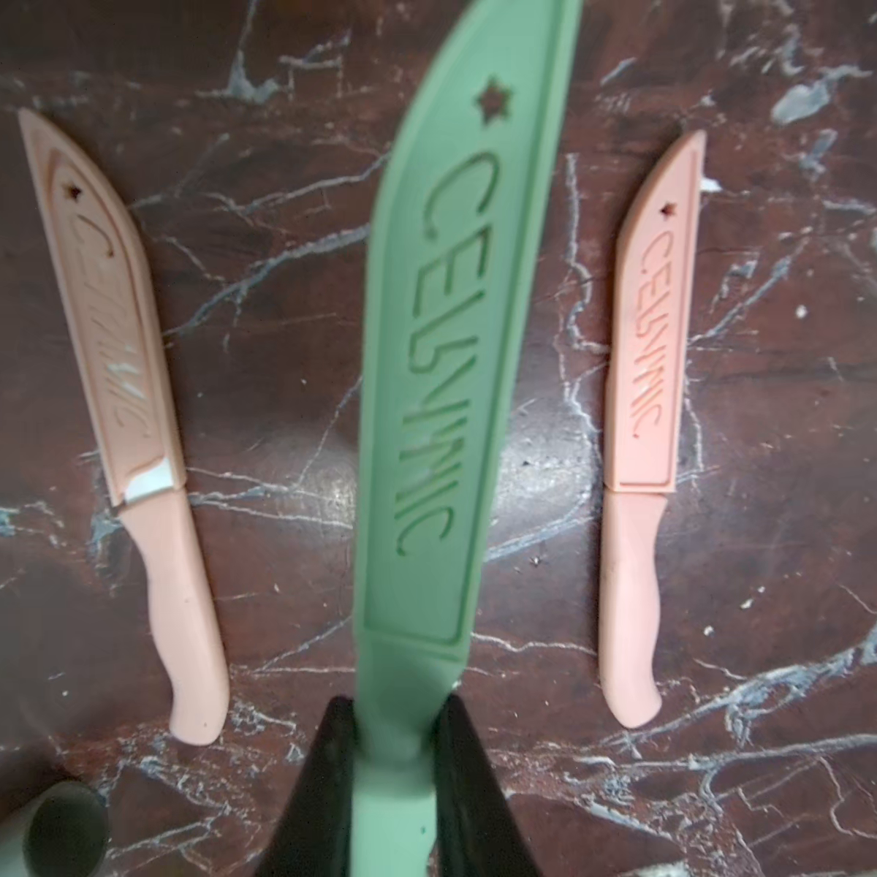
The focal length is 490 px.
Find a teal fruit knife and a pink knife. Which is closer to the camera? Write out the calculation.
Teal fruit knife: at (464, 190), depth ~ 5.3 cm
Pink knife: at (654, 239), depth ~ 11.9 cm
Compare the depths: 5.3 < 11.9
Closer to the camera: teal fruit knife
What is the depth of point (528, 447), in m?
0.143
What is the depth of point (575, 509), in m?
0.151
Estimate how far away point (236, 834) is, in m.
0.196
